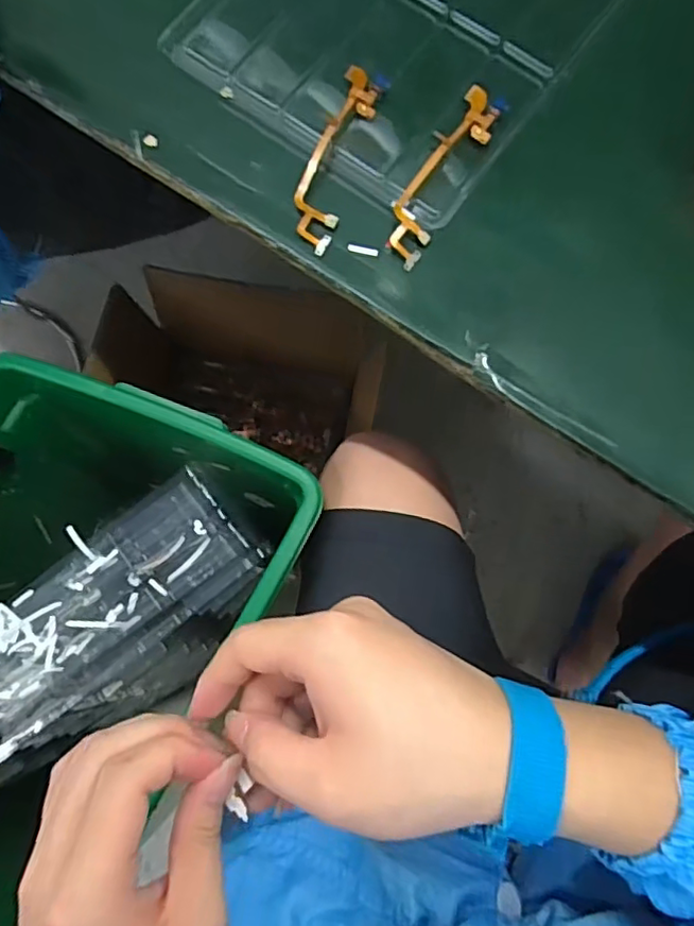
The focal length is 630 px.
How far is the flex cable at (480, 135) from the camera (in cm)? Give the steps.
Endpoints: (487, 92), (394, 252)
Physical size ~ 11.5 cm
Size in the image = sqrt((487 - 394)**2 + (252 - 92)**2) = 185 px
Distance = focal length * physical size / size in the image = 630 * 11.5 / 185 = 39.2 cm
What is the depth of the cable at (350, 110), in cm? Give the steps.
Endpoints: (363, 69), (304, 241)
Physical size ~ 11.3 cm
Size in the image = sqrt((363 - 304)**2 + (241 - 69)**2) = 182 px
Distance = focal length * physical size / size in the image = 630 * 11.3 / 182 = 39.1 cm
